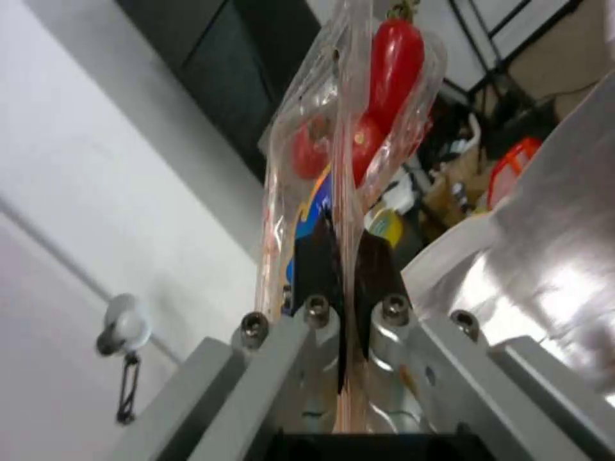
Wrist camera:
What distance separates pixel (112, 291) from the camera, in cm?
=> 105.5 cm
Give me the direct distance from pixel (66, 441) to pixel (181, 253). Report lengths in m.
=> 0.651 m
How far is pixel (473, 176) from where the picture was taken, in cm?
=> 160.9 cm
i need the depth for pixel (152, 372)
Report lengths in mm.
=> 1145 mm
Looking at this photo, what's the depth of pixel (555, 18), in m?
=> 2.286 m
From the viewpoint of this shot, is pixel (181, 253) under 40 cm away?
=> No
